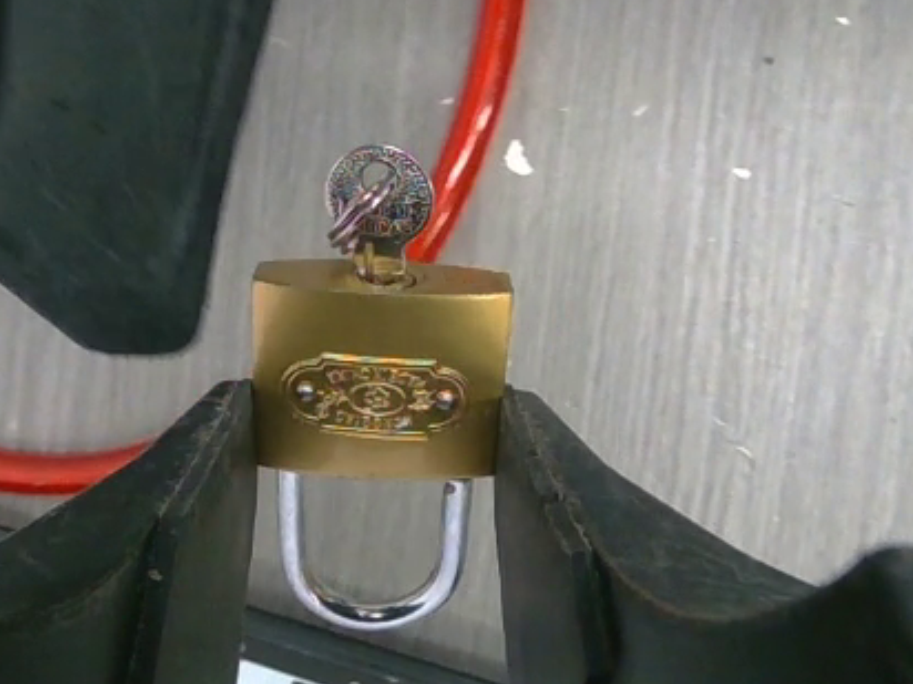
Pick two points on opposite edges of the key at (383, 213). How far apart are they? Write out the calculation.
True span: about 1.4 cm
Edges: (331, 213), (431, 213)
Span in pixels = 431 - 331 = 100 px
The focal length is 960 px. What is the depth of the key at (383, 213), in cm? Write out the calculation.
Depth = focal length * true span / span in pixels = 960 * 1.4 / 100 = 13.4 cm
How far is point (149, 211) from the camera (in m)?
0.095
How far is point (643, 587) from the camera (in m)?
0.070
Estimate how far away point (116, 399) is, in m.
0.308
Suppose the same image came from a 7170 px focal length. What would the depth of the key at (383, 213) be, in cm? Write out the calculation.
Depth = focal length * true span / span in pixels = 7170 * 1.4 / 100 = 100.4 cm
